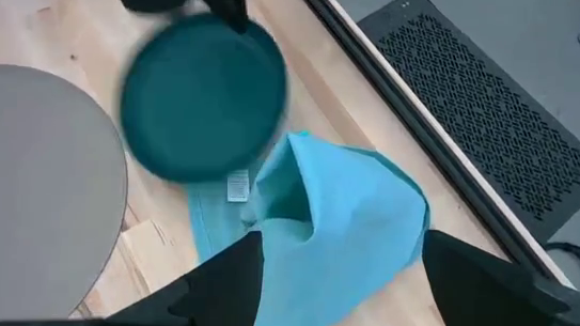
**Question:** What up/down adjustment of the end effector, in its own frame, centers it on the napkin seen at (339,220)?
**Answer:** 0.051 m down

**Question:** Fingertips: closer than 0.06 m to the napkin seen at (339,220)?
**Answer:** no

